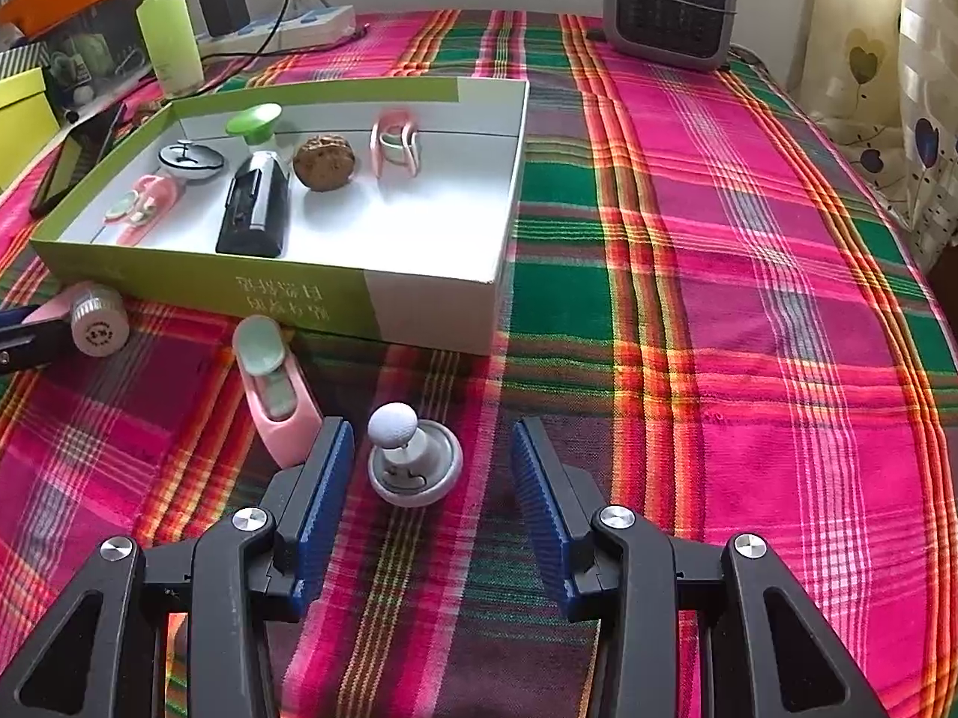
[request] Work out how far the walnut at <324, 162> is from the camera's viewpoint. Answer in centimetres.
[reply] 20.4
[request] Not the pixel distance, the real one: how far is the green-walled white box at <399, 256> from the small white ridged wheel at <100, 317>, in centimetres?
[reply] 12.9
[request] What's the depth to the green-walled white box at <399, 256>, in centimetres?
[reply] 18.5
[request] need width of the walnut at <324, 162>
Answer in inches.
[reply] 1.2
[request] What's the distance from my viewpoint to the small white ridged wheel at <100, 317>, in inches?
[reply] 6.1
